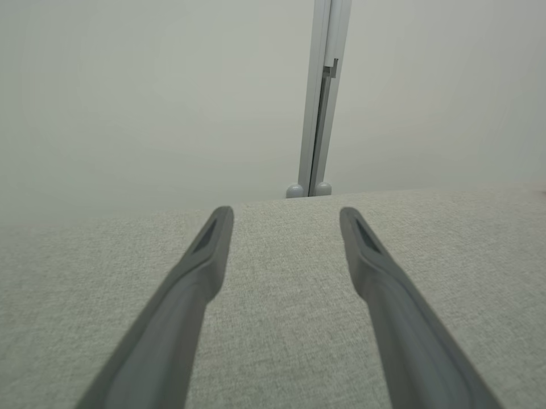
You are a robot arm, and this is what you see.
the grey metal post @ column 324, row 96–point column 193, row 50 distance - 25.7 centimetres
point column 216, row 372–point column 424, row 165 distance - 70.4 centimetres
point column 46, row 129–point column 176, row 224 distance - 38.2 centimetres
point column 58, row 158–point column 226, row 36 distance - 36.0 centimetres
estimated depth of point column 176, row 224 - 26.7 centimetres
the grey metal post @ column 324, row 96 z-depth - 55.2 centimetres
point column 424, row 165 depth (from camera) - 67.7 centimetres
depth to point column 226, row 36 - 45.6 centimetres
